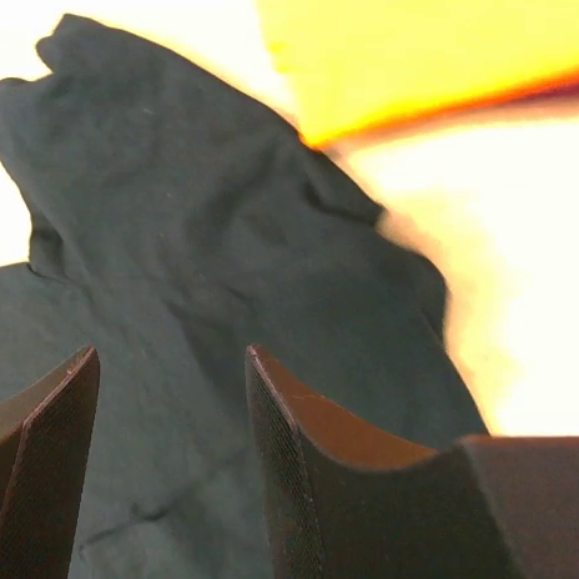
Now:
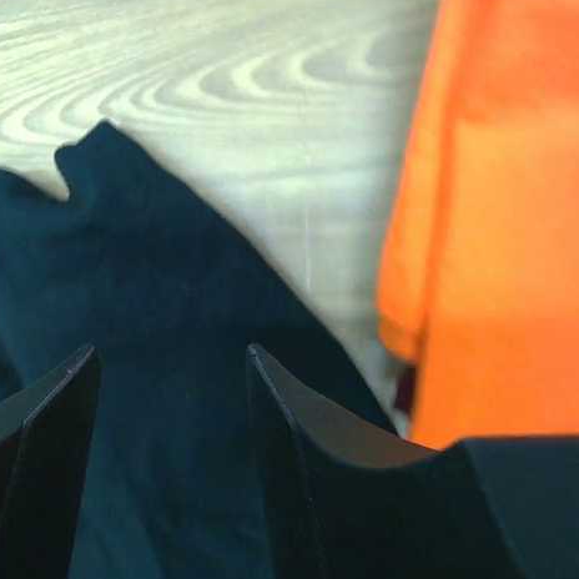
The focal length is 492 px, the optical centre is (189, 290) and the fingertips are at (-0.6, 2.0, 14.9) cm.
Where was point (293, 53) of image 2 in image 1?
out of view
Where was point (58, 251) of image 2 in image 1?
[48, 112]
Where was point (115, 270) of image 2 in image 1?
[94, 114]
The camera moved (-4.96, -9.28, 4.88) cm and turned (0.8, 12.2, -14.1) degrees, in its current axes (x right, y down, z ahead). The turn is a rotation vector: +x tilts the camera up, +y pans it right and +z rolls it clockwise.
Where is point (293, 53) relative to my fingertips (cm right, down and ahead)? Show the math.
Same point in image 1: out of view, so can't triangulate
Estimated depth ~ 19.2 cm
Right of the camera ~ 4.1 cm
Down from the camera ~ -9.4 cm
Offset = (right, down, depth) - fingertips = (4.1, -9.4, 19.2) - (-0.6, 2.0, 14.9) = (4.7, -11.4, 4.3) cm
Between the fingers? no
